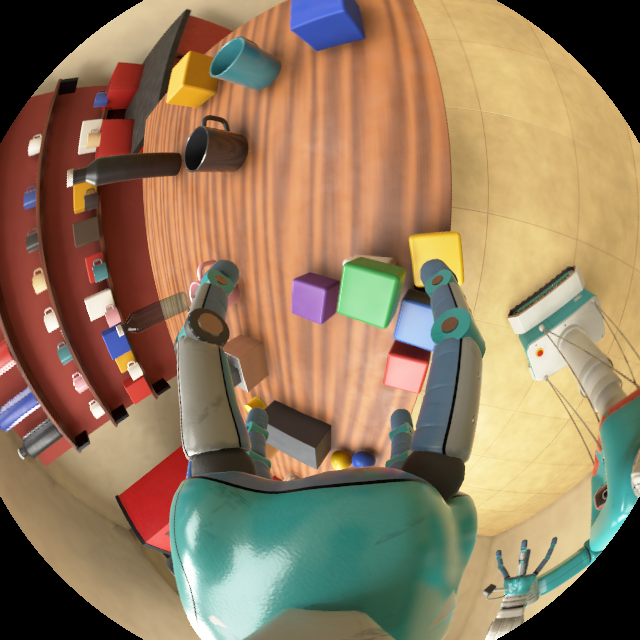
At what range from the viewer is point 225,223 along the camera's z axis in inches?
16.37

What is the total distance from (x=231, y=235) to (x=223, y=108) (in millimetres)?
318

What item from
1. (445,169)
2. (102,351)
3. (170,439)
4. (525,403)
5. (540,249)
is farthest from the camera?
(170,439)

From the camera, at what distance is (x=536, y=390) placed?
33.01 inches

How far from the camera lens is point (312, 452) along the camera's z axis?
17.71 inches

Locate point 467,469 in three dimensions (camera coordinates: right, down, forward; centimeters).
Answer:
(129.1, 130.8, 130.4)

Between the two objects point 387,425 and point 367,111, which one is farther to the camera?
point 387,425

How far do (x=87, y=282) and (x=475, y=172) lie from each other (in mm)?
2466

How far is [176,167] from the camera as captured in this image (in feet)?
1.351

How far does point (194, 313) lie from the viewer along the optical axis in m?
0.060

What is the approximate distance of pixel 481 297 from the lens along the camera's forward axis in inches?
35.50

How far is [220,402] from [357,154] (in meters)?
0.324

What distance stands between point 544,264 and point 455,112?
854mm

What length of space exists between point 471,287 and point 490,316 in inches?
7.57

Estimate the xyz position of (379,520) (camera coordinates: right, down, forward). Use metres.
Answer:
(0.008, 0.027, 0.020)

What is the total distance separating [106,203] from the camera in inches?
35.69

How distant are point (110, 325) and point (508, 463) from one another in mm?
3182

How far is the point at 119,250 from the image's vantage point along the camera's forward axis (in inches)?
44.47

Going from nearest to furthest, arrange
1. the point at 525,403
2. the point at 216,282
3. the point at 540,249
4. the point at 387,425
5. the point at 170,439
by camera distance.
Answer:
the point at 216,282
the point at 387,425
the point at 540,249
the point at 525,403
the point at 170,439

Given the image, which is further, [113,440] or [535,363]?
[113,440]

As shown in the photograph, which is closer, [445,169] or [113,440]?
[445,169]

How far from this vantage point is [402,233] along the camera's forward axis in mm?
261

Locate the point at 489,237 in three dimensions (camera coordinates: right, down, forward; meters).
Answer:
(0.802, -0.390, 0.774)
